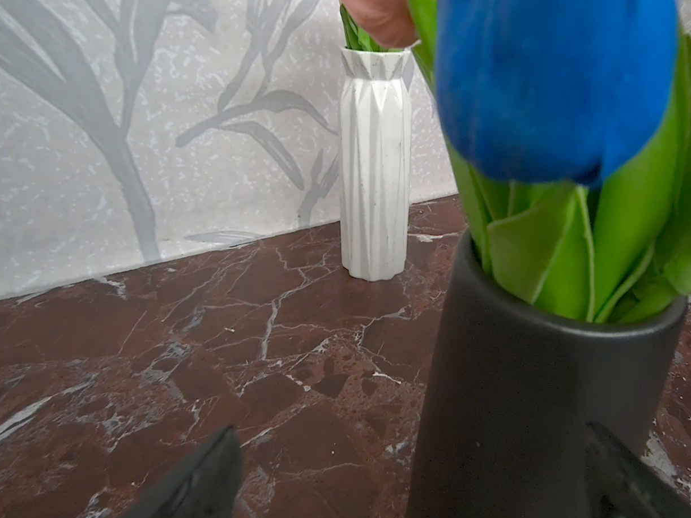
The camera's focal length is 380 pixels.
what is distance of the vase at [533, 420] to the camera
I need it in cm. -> 10.3 cm
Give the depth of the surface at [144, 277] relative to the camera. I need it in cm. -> 49.9 cm
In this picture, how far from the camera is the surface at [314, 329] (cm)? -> 40.9 cm
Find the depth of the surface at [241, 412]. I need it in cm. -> 33.9 cm
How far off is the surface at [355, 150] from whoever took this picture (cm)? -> 39.1 cm
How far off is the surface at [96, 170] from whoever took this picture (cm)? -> 49.4 cm
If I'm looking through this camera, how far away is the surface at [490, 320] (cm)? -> 10.3 cm
